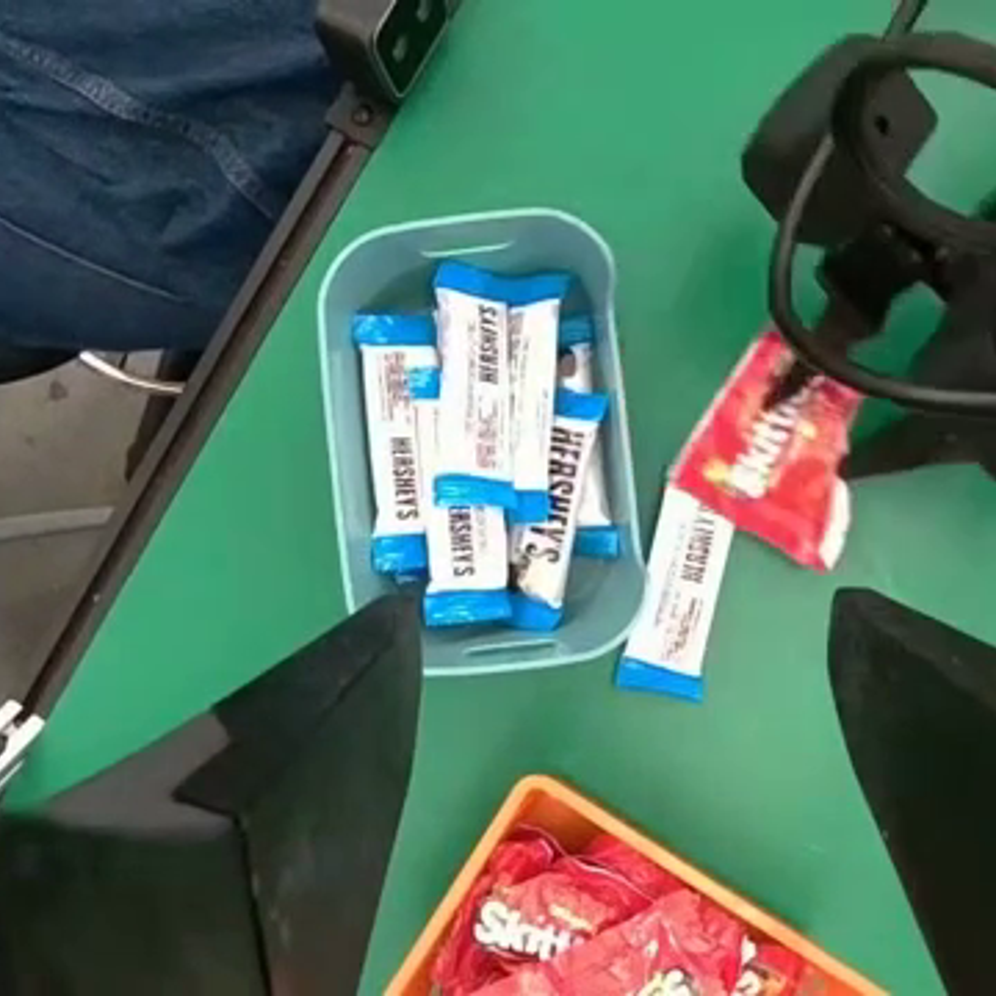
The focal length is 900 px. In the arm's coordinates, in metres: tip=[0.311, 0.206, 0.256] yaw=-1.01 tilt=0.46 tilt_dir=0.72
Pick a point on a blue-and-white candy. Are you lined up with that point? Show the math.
Blue-and-white candy: pixel (673, 587)
Where the gripper would land: (607, 606)
Gap right in the image ≈ 0.025 m
Gap up in the image ≈ 0.007 m
Image right, in the arm's axes = (cos(yaw), sin(yaw)) = (cos(-1.01), sin(-1.01)) = (0.532, -0.847)
Image up, in the arm's axes = (-sin(yaw), cos(yaw)) = (0.847, 0.532)
Move = gap right · image right + gap up · image up = 0.025 · (0.532, -0.847) + 0.007 · (0.847, 0.532) = (0.019, -0.017) m
New position = tip + move = (0.311, 0.206) + (0.019, -0.017) = (0.330, 0.189) m
Distance to move = √(0.019² + (-0.017)²) = 0.025 m
Lined up (within 0.02 m)? 0.025 ≥ 0.02, so no
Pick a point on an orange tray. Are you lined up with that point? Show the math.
Orange tray: pixel (551, 828)
Where the gripper would land: (607, 606)
Gap right in the image ≈ -0.021 m
Gap up in the image ≈ -0.086 m
Image right, in the arm's axes = (cos(yaw), sin(yaw)) = (cos(-1.01), sin(-1.01)) = (0.532, -0.847)
Image up, in the arm's axes = (-sin(yaw), cos(yaw)) = (0.847, 0.532)
Move = gap right · image right + gap up · image up = -0.021 · (0.532, -0.847) + (-0.086) · (0.847, 0.532) = (-0.084, -0.028) m
New position = tip + move = (0.311, 0.206) + (-0.084, -0.028) = (0.227, 0.178) m
Distance to move = √((-0.084)² + (-0.028)²) = 0.089 m
Lined up (within 0.02 m)? 0.089 ≥ 0.02, so no
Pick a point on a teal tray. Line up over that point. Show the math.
Teal tray: pixel (471, 228)
Where the gripper would land: (607, 606)
Gap right in the image ≈ -0.047 m
Gap up in the image ≈ 0.131 m
Image right, in the arm's axes = (cos(yaw), sin(yaw)) = (cos(-1.01), sin(-1.01)) = (0.532, -0.847)
Image up, in the arm's axes = (-sin(yaw), cos(yaw)) = (0.847, 0.532)
Move = gap right · image right + gap up · image up = -0.047 · (0.532, -0.847) + 0.131 · (0.847, 0.532) = (0.086, 0.110) m
New position = tip + move = (0.311, 0.206) + (0.086, 0.110) = (0.397, 0.316) m
Distance to move = √(0.086² + 0.110²) = 0.140 m
Lined up to begin with (within 0.02 m)? 0.140 ≥ 0.02, so no
